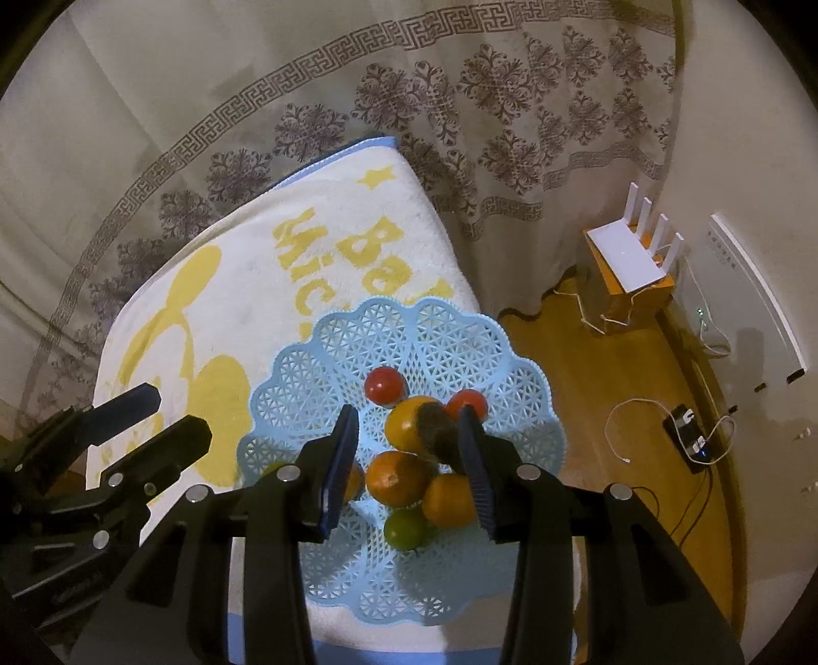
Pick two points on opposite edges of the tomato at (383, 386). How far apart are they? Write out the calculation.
Physical size: about 3.0 cm
Opposite edges: (368, 398), (401, 375)
Apparent size = sqrt((401 - 368)^2 + (398 - 375)^2) = 40 px
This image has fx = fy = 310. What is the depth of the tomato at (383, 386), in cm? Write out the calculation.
Distance = focal length * physical size / apparent size = 310 * 3.0 / 40 = 23.2 cm
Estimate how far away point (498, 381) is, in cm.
19.2
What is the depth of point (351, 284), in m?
0.305
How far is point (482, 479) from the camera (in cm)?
8.1
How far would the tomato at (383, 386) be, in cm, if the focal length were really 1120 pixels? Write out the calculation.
Distance = focal length * physical size / apparent size = 1120 * 3.0 / 40 = 84.0 cm
